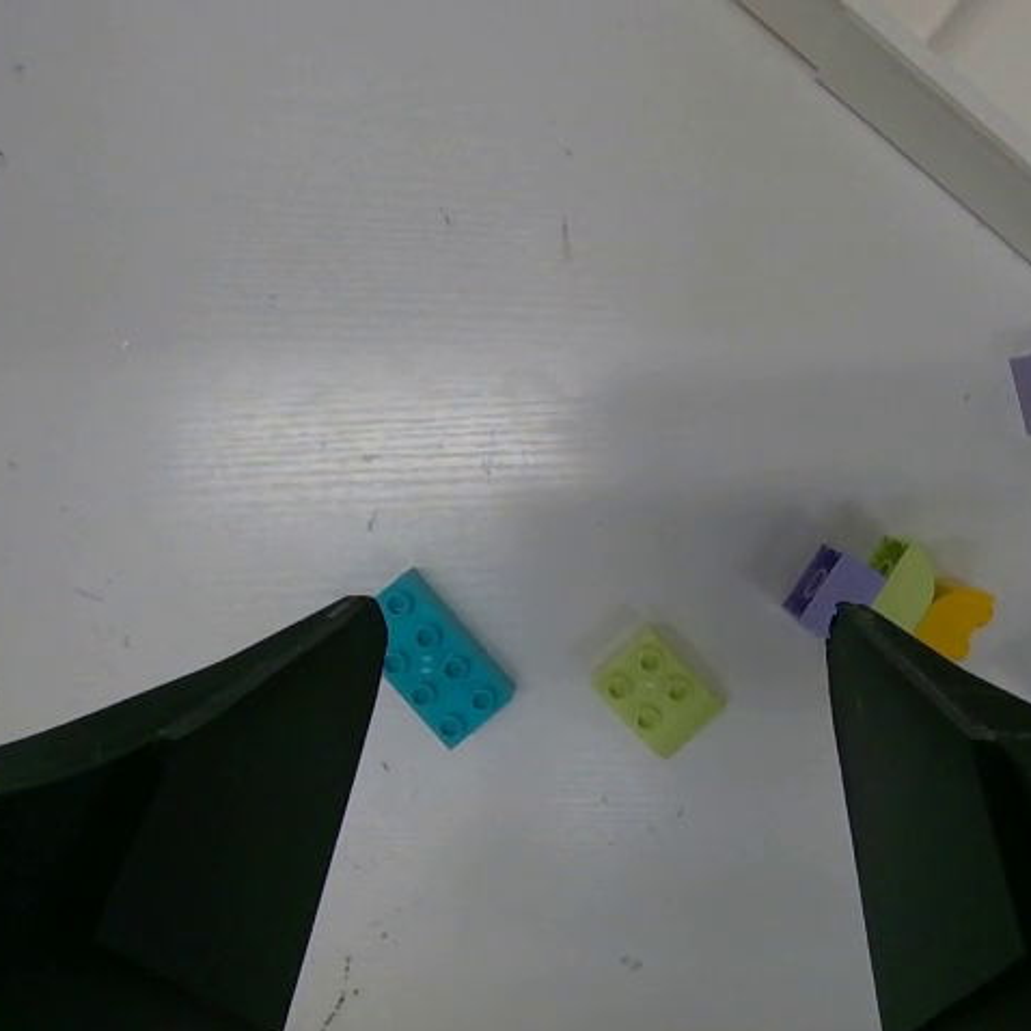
To help a person at the camera spot the lime lego at pixel <658, 689>, should I tell them it's left or right of the purple lego at pixel <831, 583>?
Answer:
left
If I want a cropped picture showing the purple lego at pixel <831, 583> without the cyan lego at pixel <447, 656>, should I cut from the left or right side?
Answer:
left
If the cyan lego at pixel <447, 656> and the lime lego at pixel <658, 689> were swept leftward together in the camera's view, which of the cyan lego at pixel <447, 656> or the lime lego at pixel <658, 689> would be at the back, liable to be bumped from behind?
Answer:
the lime lego
